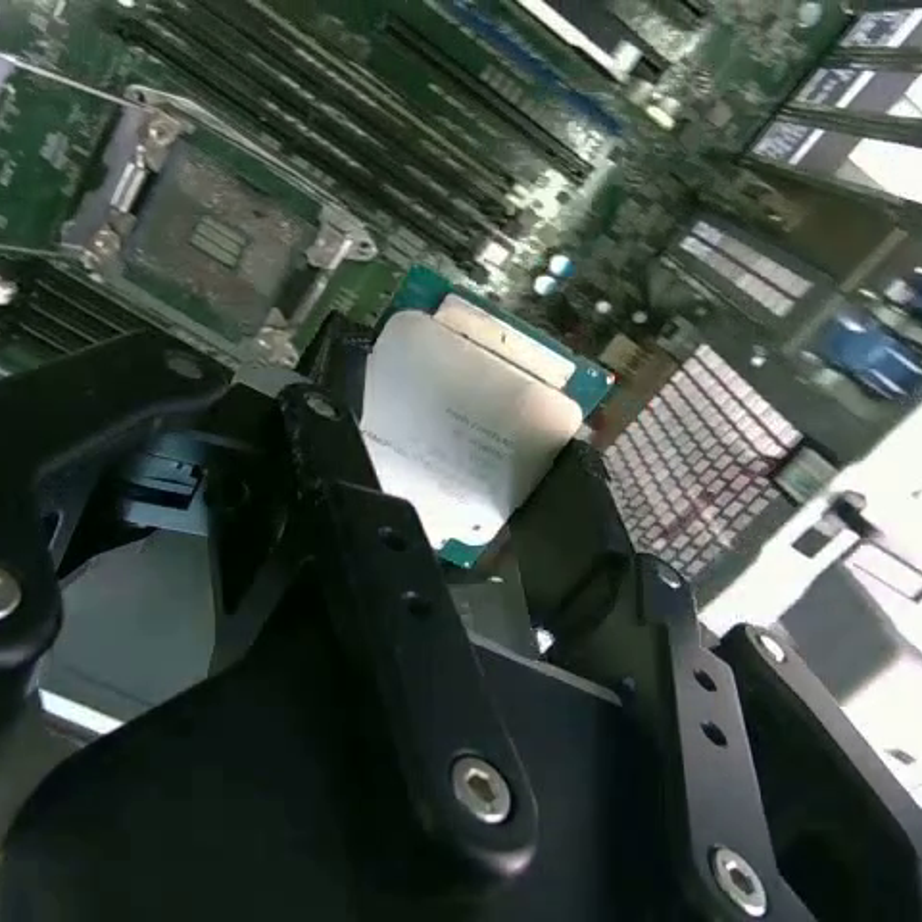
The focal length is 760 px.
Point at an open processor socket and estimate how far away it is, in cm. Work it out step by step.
Location: (206, 231)
Edge pixels: (97, 166), (318, 298)
Apparent span = sqrt((318 - 97)**2 + (298 - 166)**2) = 257 px
Actual span ~ 9.3 cm
Depth = focal length * actual span / apparent span = 760 * 9.3 / 257 = 27.5 cm
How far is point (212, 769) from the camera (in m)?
0.064
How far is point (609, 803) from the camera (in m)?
0.078
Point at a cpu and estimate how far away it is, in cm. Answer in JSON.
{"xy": [465, 433], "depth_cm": 14.9}
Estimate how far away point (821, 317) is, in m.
0.197
